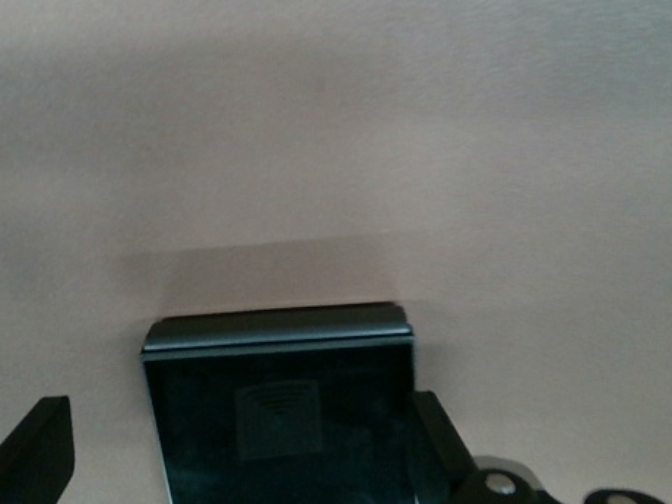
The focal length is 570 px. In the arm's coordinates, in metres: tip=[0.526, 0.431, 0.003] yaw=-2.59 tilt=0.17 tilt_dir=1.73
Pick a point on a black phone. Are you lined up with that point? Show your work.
Black phone: at (281, 431)
Spot straight below the gripper: (239, 403)
Offset right in the image ≈ 0.013 m
Offset up in the image ≈ 0.000 m
Image right, in the arm's axes = (cos(yaw), sin(yaw)) = (cos(-2.59), sin(-2.59)) = (-0.852, -0.524)
Image up, in the arm's axes = (-sin(yaw), cos(yaw)) = (0.524, -0.852)
Move = offset right × image right + offset up × image up = 0.013 × (-0.852, -0.524) + 0.000 × (0.524, -0.852) = (-0.011, -0.007) m
Goal = tip + move = (0.526, 0.431) + (-0.011, -0.007) = (0.515, 0.424) m
Distance to move = √((-0.011)² + (-0.007)²) = 0.013 m
Lined up (within 0.02 m)? 0.013 < 0.02, so yes
